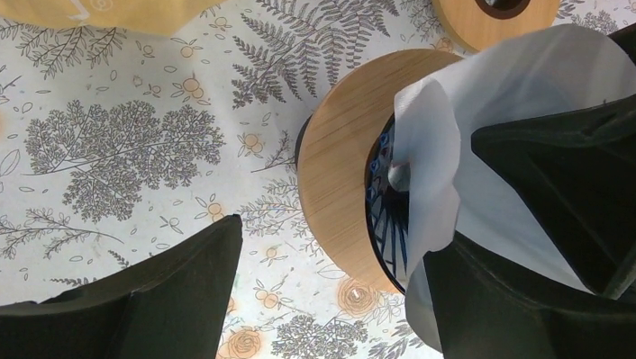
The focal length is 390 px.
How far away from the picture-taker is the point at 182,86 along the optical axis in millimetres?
291

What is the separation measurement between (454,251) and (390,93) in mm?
91

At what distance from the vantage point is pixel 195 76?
0.292 meters

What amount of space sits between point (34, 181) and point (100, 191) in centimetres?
4.2

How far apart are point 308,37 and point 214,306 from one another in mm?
240

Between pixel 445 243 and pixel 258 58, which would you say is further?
pixel 258 58

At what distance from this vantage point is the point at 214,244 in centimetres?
11.8

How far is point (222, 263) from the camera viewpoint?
0.417 feet

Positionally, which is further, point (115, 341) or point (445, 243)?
point (445, 243)

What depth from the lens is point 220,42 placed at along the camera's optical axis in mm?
292

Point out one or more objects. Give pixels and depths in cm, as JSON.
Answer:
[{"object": "filter", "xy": [495, 116], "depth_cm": 13.6}, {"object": "round wooden collar", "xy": [350, 144], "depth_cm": 17.5}]

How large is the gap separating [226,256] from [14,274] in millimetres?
244

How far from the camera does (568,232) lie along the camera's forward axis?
132 millimetres

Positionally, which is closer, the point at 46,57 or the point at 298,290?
the point at 46,57

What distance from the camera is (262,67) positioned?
11.85 inches

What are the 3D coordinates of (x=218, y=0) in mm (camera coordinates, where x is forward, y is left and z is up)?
(277, 71, 128)

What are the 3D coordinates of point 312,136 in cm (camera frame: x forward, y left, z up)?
(17.2, 0.2, 1.9)

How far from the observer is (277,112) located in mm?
308
